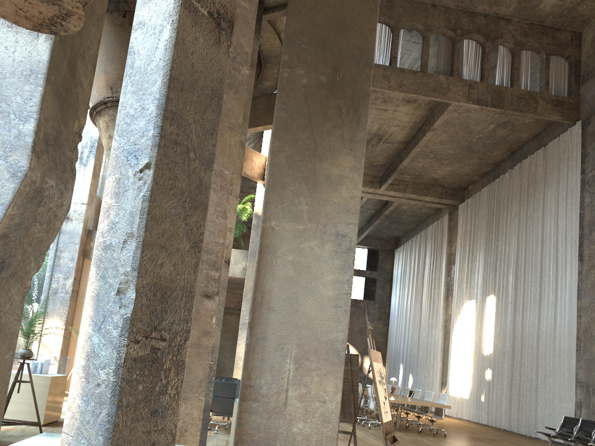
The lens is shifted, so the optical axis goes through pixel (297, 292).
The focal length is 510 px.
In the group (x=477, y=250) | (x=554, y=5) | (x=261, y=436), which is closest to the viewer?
(x=261, y=436)

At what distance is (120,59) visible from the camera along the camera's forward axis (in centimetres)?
746

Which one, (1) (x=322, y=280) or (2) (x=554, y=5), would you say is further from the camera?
(2) (x=554, y=5)

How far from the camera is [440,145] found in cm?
1767

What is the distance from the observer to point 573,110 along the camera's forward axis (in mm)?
14201

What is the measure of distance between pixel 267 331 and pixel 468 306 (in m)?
15.3

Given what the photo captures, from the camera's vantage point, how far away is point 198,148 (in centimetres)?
213

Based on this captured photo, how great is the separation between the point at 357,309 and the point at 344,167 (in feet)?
79.9

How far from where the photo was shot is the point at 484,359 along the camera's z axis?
17484 mm

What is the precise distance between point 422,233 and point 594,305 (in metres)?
13.3

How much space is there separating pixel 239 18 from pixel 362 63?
1.62 m

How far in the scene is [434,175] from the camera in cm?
2030

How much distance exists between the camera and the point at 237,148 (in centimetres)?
517

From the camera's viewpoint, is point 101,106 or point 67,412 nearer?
point 67,412

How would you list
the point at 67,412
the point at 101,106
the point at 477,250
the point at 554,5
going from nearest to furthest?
the point at 67,412 < the point at 101,106 < the point at 554,5 < the point at 477,250

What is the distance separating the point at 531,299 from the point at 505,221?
3376 millimetres

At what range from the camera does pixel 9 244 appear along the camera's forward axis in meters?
5.45

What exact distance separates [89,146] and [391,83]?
7.93m

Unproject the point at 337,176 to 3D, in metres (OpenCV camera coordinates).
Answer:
(0.46, -1.32, 5.85)

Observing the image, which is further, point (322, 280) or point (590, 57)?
point (590, 57)

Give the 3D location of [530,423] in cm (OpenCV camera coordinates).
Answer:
(656, 370, 1436)

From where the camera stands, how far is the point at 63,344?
11853mm

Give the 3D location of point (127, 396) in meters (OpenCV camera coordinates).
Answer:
(-0.62, 0.38, 1.86)
